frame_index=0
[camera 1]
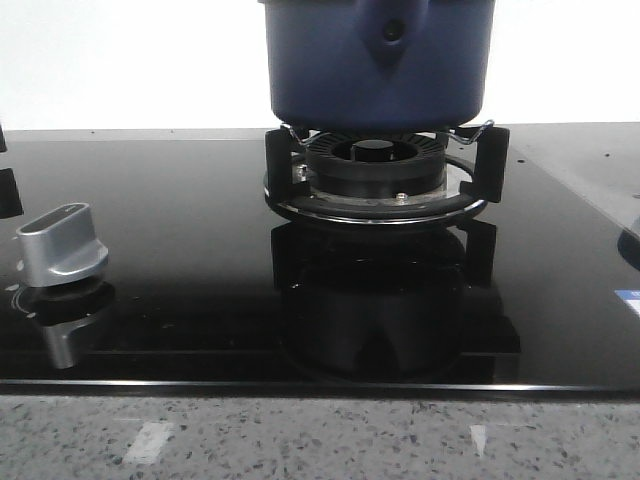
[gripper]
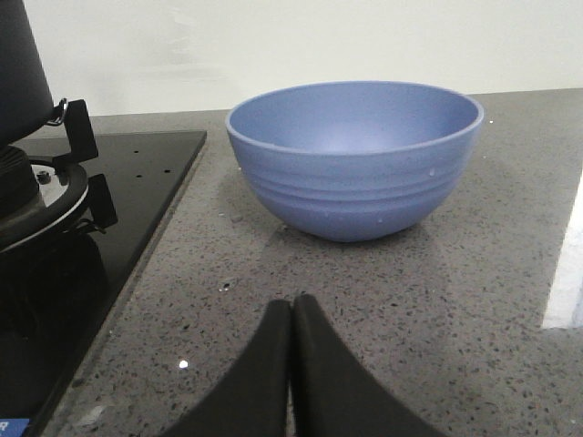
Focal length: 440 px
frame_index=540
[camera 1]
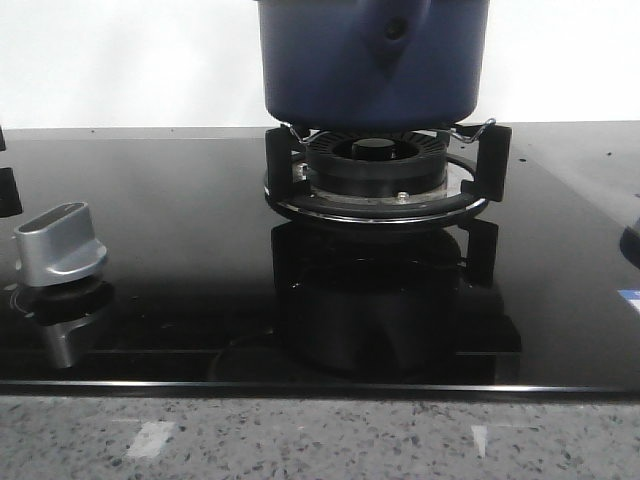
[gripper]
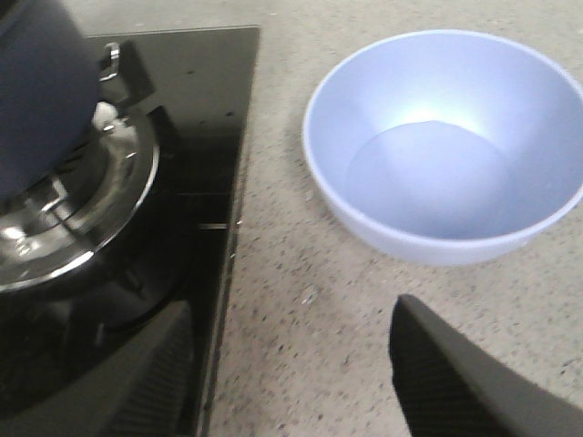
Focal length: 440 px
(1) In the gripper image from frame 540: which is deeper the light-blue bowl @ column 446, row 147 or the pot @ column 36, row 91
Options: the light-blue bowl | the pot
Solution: the light-blue bowl
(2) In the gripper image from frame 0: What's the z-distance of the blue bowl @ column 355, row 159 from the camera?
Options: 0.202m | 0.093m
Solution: 0.202m
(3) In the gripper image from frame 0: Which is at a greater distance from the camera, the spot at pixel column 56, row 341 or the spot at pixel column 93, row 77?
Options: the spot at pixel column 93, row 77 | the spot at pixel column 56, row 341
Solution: the spot at pixel column 93, row 77
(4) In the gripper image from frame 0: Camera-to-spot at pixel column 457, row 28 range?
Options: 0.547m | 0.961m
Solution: 0.547m
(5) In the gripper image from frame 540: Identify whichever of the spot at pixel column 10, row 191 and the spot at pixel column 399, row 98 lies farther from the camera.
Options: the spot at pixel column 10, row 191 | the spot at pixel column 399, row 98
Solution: the spot at pixel column 399, row 98
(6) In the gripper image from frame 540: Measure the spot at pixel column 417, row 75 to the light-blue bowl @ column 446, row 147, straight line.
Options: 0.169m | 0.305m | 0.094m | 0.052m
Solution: 0.052m
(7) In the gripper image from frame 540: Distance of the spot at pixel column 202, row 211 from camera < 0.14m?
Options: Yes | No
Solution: No
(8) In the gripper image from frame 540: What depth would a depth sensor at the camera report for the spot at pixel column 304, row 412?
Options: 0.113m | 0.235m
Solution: 0.235m
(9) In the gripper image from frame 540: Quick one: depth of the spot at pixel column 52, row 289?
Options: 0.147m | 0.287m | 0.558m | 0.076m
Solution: 0.287m
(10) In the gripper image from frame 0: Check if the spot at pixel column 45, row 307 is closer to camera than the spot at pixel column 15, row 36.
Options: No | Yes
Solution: Yes
